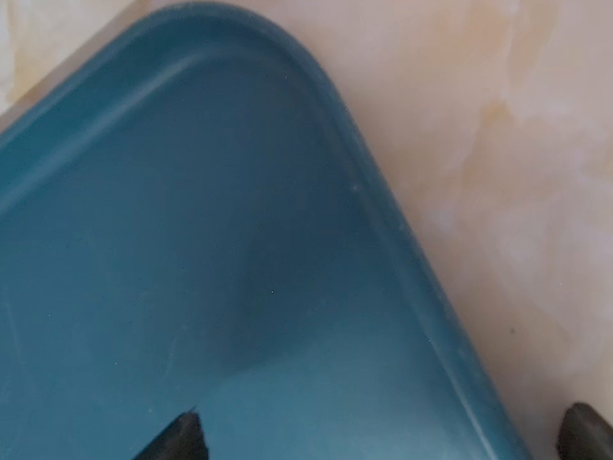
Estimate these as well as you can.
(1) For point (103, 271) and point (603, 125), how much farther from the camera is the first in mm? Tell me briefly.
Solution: The gap is 50 millimetres.
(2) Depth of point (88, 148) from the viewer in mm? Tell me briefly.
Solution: About 126 millimetres from the camera.
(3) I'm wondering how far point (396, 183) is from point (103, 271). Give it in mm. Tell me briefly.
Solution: About 82 millimetres.
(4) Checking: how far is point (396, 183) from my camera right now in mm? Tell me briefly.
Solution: Estimated at 98 millimetres.
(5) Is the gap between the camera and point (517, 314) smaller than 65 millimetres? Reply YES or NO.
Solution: NO
